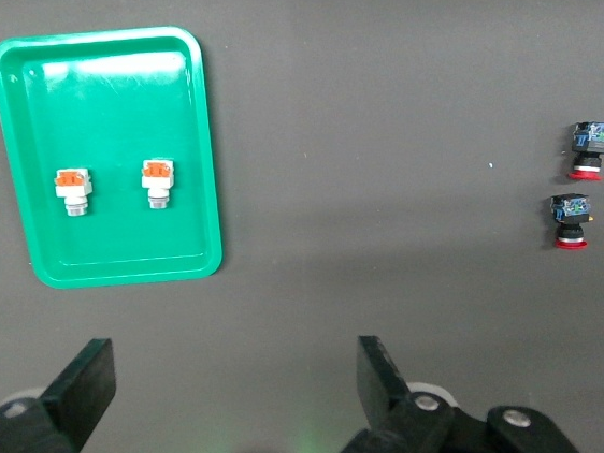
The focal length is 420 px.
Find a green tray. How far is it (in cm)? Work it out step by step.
Position in the image: (105, 101)
Opposite edges: (93, 32), (119, 283)
Span in the image = √((119 − 93)² + (283 − 32)²) = 252 px
True span ≈ 33.2 cm
Depth = focal length × true span / span in the image = 420 × 33.2 / 252 = 55.3 cm
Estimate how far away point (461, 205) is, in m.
0.596
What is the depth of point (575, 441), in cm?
69.5
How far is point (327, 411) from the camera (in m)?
0.671
